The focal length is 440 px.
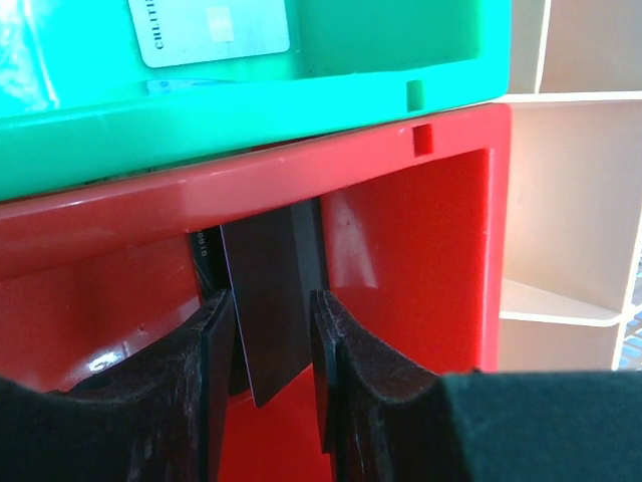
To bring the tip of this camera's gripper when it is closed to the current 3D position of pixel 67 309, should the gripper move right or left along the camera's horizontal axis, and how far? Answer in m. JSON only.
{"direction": "left", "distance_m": 0.062}

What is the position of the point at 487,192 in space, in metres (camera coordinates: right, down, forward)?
(0.044, -0.013, 0.120)

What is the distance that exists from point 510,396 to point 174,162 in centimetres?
5.8

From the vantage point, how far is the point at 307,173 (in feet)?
0.27

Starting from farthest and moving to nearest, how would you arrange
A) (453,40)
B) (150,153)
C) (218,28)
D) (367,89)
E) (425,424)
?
(218,28) → (453,40) → (367,89) → (150,153) → (425,424)

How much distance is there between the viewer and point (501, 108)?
0.11 meters

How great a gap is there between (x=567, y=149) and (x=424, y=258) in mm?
84

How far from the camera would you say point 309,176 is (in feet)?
0.27

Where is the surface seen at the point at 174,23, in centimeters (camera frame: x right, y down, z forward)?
(-4.5, -6.7, 13.1)

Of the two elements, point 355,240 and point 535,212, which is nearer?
point 355,240

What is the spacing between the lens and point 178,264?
0.15 meters

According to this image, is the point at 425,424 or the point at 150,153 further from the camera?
the point at 150,153

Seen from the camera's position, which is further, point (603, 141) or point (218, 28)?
point (603, 141)

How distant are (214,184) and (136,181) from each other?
1.2 centimetres

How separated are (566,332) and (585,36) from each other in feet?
0.37

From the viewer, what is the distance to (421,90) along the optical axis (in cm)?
9.8

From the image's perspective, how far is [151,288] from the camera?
14.4cm

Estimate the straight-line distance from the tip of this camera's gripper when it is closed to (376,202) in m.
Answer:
0.05

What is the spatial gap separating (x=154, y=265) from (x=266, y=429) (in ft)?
0.24

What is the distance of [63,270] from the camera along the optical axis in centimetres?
12.6

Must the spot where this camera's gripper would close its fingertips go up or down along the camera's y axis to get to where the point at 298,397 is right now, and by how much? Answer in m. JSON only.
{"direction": "down", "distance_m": 0.044}

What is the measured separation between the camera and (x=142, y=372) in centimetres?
7.6

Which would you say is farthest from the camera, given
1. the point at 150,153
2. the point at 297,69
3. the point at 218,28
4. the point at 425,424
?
the point at 297,69

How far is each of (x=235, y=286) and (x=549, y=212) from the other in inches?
5.21

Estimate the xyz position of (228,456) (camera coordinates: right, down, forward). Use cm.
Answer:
(-3.3, 7.5, 14.9)

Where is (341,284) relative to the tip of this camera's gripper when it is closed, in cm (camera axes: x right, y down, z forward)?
(2.5, -0.1, 3.1)

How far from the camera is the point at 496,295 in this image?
0.13 metres
